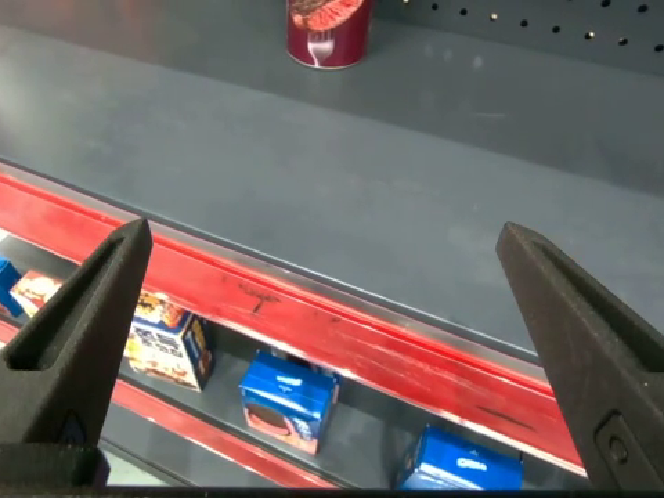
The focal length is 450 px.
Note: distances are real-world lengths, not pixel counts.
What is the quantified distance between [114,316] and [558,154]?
1.029 feet

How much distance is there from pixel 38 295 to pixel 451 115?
548mm

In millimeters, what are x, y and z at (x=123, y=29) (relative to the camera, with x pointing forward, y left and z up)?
(391, 187, 197)

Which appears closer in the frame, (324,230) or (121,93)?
(324,230)

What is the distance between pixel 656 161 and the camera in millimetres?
322

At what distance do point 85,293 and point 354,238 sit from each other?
18.8 centimetres

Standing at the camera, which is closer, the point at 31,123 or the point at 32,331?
the point at 32,331

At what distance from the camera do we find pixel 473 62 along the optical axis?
394 mm

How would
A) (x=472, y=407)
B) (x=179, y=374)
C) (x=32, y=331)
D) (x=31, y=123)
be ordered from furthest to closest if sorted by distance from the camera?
(x=179, y=374)
(x=31, y=123)
(x=472, y=407)
(x=32, y=331)

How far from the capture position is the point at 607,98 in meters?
0.371

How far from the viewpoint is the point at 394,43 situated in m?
0.406

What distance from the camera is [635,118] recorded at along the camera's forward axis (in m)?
0.354

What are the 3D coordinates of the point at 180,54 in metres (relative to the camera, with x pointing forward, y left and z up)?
(0.372, 0.128, 0.164)

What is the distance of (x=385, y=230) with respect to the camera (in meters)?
0.272

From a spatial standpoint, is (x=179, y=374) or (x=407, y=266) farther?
(x=179, y=374)

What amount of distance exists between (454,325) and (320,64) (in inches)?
9.68

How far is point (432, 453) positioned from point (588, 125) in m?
0.300

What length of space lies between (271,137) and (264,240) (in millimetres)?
93

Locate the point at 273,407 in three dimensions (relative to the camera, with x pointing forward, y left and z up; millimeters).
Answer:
(507, 67, -179)

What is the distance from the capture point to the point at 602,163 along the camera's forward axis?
0.317 metres

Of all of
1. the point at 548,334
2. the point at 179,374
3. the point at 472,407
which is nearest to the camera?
the point at 548,334

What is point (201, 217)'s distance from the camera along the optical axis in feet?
0.877

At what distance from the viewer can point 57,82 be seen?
33.6 centimetres
